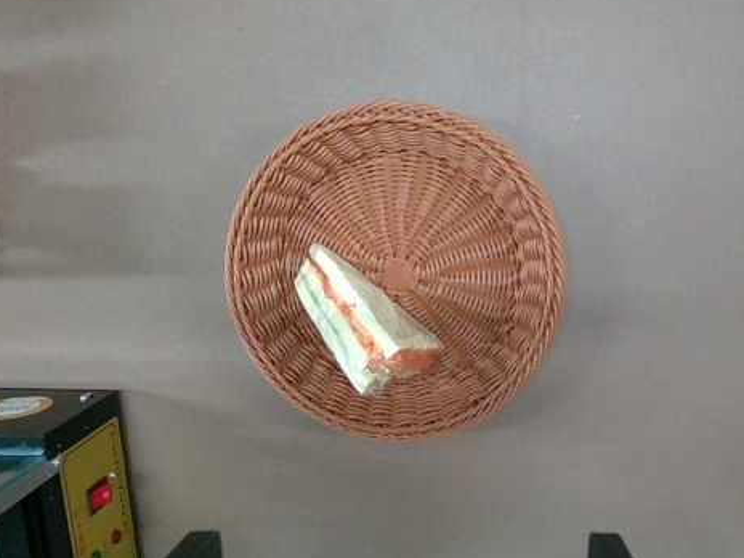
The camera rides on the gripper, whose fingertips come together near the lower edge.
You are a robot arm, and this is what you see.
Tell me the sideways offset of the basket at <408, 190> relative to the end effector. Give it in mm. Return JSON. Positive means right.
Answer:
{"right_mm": -29}
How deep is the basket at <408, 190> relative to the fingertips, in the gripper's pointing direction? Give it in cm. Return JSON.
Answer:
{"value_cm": 41.8}
